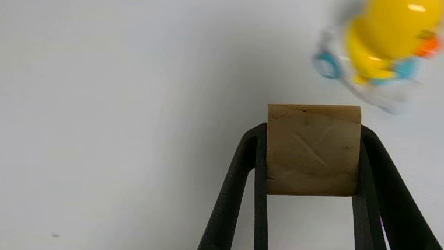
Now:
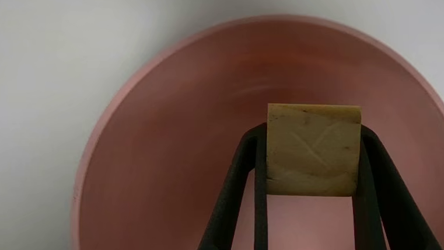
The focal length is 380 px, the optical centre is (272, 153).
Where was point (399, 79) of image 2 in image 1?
out of view
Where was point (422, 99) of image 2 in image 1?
out of view
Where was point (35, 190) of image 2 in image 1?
out of view
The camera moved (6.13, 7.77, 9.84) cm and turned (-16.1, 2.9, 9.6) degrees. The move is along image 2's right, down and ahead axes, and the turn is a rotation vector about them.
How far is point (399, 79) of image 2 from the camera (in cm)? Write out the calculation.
Match in image 1: out of view, so can't triangulate
Depth ≈ 15.4 cm
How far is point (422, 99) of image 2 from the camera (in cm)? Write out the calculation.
Match in image 1: out of view, so can't triangulate
Depth ≈ 15.4 cm
